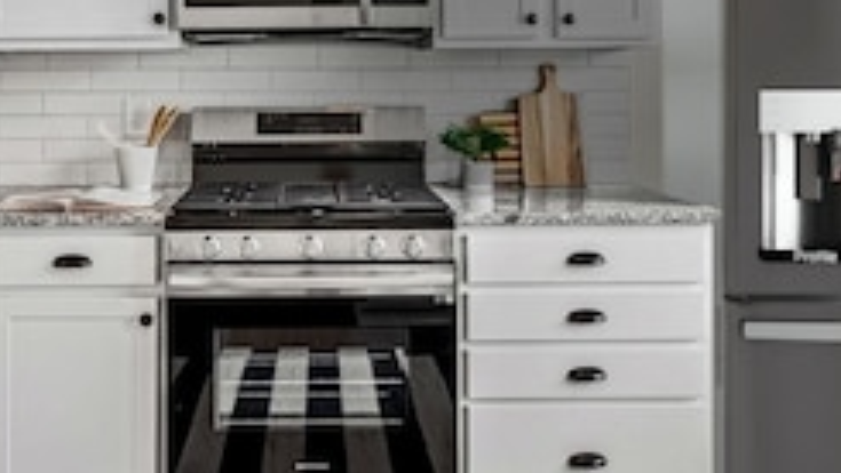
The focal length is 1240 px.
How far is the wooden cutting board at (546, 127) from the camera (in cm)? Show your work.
Edge pixels: (544, 63), (554, 190)
Real span ≈ 41.1 cm
Apparent span = √((554 − 544)² + (190 − 63)²) = 127 px
Distance = focal length × real span / apparent span = 1240 × 41.1 / 127 = 401.3 cm
